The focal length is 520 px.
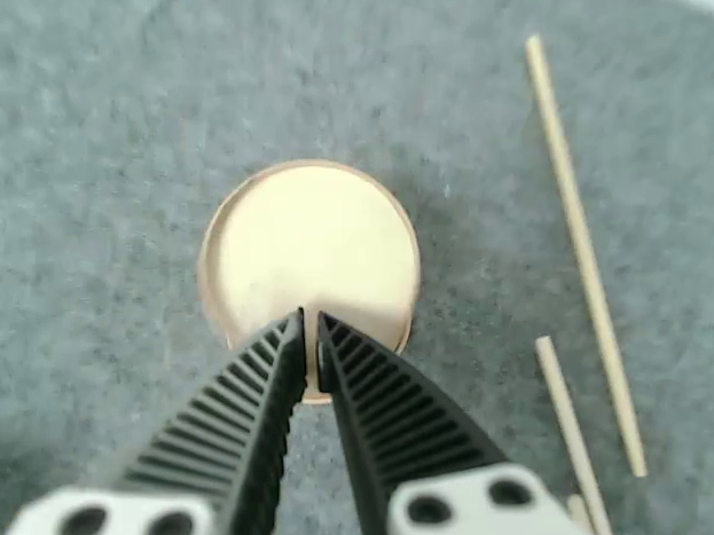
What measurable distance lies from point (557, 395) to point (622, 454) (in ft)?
0.111

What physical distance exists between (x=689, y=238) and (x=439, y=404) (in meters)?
0.188

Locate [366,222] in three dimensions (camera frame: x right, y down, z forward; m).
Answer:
(0.002, -0.012, 0.135)

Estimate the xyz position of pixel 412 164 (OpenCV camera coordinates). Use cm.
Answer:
(2.4, -4.5, 22.7)

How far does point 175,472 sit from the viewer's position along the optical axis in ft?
0.270

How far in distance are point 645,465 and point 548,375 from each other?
0.051 meters

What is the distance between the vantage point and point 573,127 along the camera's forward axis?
0.775 feet

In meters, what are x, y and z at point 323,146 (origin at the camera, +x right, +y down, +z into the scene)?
(-0.015, -0.053, 0.227)

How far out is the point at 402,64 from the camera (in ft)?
0.785

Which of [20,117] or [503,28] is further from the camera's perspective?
[503,28]

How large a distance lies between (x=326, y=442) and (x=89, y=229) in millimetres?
128

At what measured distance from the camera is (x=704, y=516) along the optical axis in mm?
198

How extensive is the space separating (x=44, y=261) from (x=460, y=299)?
0.551ft

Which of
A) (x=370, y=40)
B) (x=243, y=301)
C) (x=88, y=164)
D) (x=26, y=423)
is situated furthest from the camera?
(x=370, y=40)

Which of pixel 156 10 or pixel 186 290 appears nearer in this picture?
pixel 186 290

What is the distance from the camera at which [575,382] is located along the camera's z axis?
0.208 meters

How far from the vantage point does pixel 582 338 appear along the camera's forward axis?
21.2 centimetres

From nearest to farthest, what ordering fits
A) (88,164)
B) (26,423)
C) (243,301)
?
(243,301) → (26,423) → (88,164)

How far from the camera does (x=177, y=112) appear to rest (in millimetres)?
227

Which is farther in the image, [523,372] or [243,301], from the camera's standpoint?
[523,372]

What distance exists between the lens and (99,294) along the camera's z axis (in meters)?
0.206

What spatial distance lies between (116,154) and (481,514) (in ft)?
0.683

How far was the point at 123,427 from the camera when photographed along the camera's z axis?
0.635 feet
